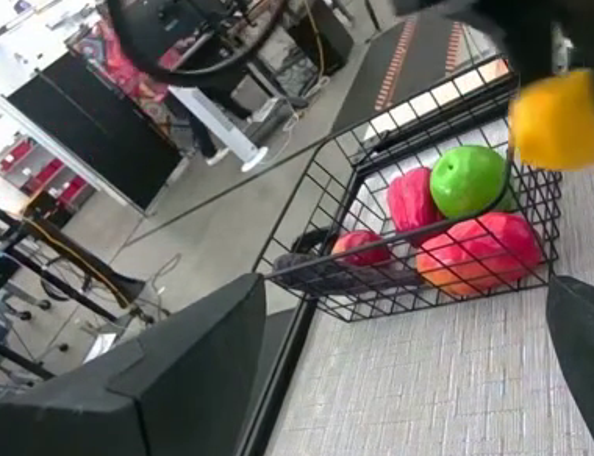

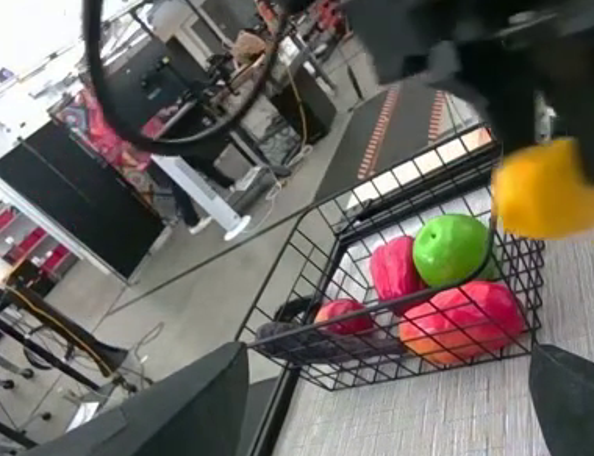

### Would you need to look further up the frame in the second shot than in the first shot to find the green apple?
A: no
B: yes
A: no

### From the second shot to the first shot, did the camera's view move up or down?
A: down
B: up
A: down

